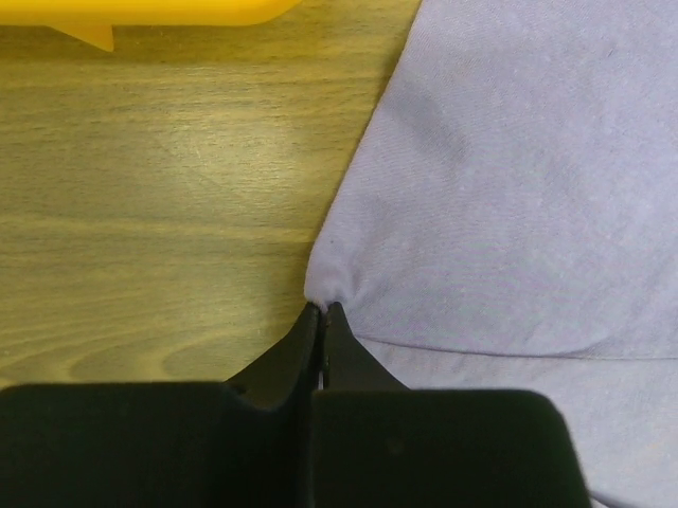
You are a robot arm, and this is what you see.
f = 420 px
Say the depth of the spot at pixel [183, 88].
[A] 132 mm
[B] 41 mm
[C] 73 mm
[A] 132 mm
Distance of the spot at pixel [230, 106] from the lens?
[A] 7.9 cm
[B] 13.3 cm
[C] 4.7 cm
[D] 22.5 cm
[B] 13.3 cm
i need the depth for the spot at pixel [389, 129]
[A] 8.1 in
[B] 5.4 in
[B] 5.4 in
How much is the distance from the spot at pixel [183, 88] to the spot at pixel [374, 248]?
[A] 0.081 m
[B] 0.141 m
[A] 0.081 m
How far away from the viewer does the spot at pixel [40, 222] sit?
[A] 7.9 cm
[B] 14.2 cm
[B] 14.2 cm
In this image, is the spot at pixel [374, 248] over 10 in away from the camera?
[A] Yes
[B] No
[B] No
